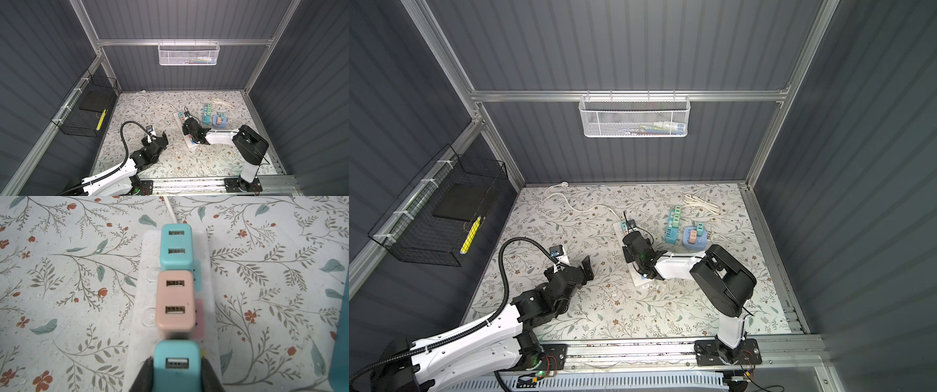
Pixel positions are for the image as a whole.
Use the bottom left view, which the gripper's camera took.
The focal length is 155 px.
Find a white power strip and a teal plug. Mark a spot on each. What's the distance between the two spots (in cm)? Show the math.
White power strip: at (139, 342), depth ≈ 13.4 cm
Teal plug: at (176, 383), depth ≈ 8.0 cm
Gap in the image plane ≈ 3.2 cm
Depth gap = 13.4 − 8.0 = 5.4 cm
Distance = √(gap in the image plane² + depth gap²) = √(3.2² + 5.4²) = 6.3 cm
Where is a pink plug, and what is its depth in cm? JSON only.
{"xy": [175, 302], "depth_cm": 10.1}
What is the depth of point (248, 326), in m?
0.167
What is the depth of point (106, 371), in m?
0.151
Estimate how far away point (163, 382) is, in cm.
8.0
